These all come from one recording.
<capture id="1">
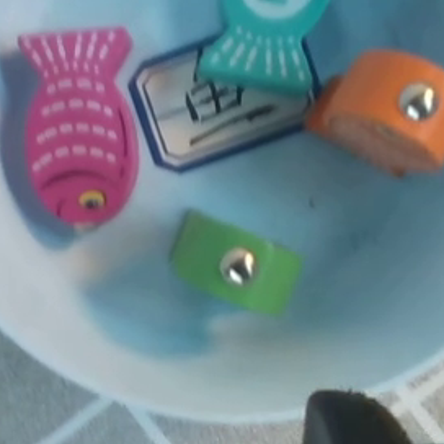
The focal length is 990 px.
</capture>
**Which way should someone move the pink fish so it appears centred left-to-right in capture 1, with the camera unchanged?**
right

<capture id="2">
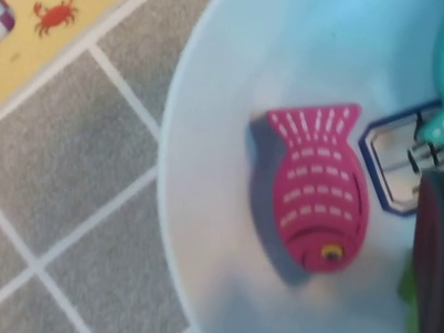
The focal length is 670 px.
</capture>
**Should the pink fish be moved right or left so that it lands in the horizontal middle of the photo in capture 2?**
left

